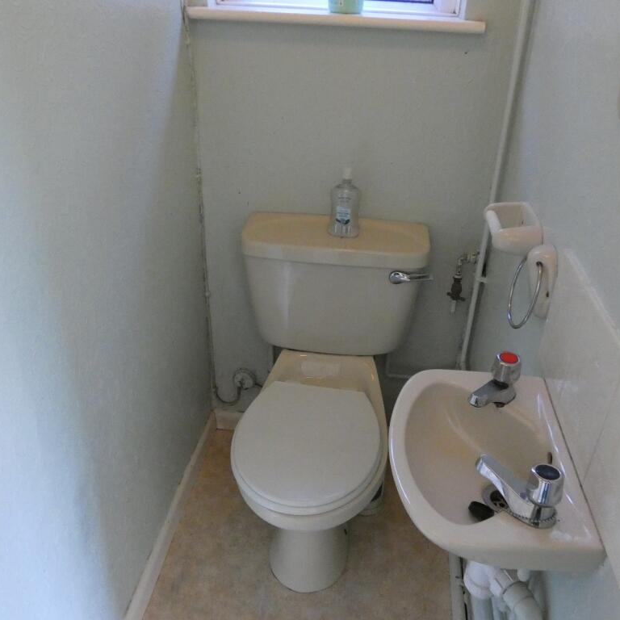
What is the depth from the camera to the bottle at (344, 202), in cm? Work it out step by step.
Opposite edges: (346, 166), (344, 237)
True size across the view ≈ 17.8 cm
Apparent size = √((346 - 344)² + (237 - 166)²) = 71 px
Focal length ≈ 600 px
Distance = focal length × true size / apparent size = 600 × 17.8 / 71 = 150.4 cm
